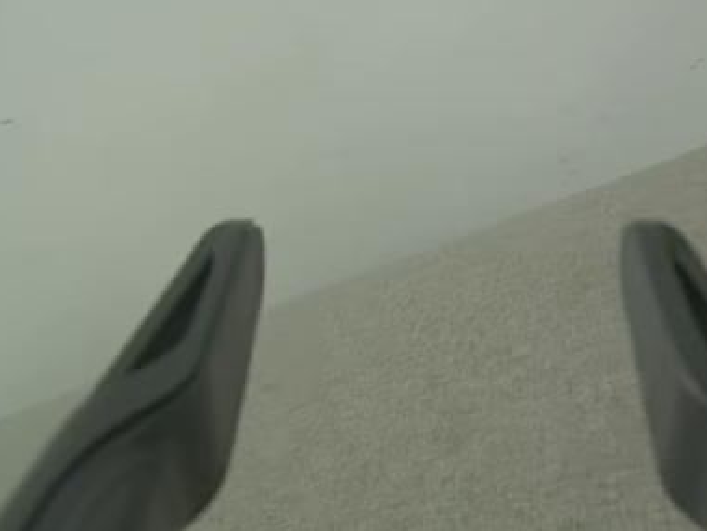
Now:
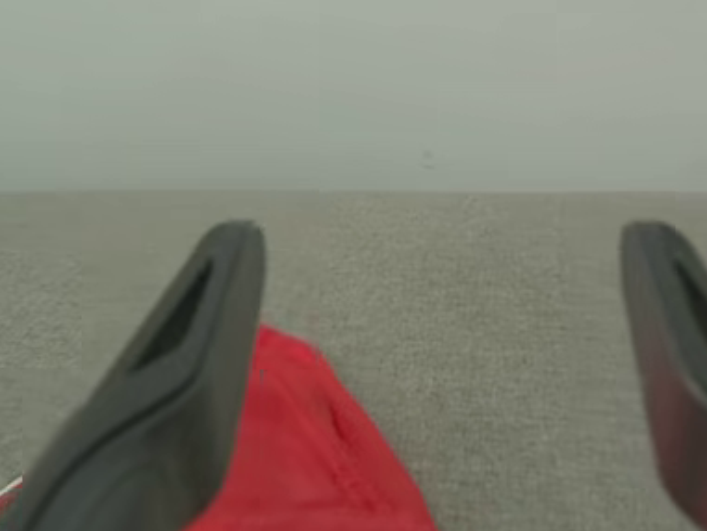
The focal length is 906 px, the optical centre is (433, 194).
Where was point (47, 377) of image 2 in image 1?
[253, 500]
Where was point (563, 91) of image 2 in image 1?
[669, 47]
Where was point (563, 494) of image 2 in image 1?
out of view
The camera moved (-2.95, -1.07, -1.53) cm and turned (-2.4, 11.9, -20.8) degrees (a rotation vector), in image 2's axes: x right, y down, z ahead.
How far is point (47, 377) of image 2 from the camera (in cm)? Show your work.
Same point in image 1: (253, 500)
Lens distortion: small
Corrected for the turn = (253, 500) rotated by (2.4, -11.9, 20.8) degrees = (-46, 357)
Shift in x = -46 − 47 = -93 px
Pixels from centre = -46 − 433 = -479 px
Depth = (focal length × move right − pixels from centre × move ahead) ÷ shift = (906 × (-2.95) − (-479) × (-1.53)) ÷ (-93) = (-2672.7 − 732.87) ÷ (-93) = -3405.57 ÷ (-93) = 36.6 cm
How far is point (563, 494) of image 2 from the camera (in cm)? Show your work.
Same point in image 1: out of view, so can't triangulate
Depth by eye ≈ 29.4 cm
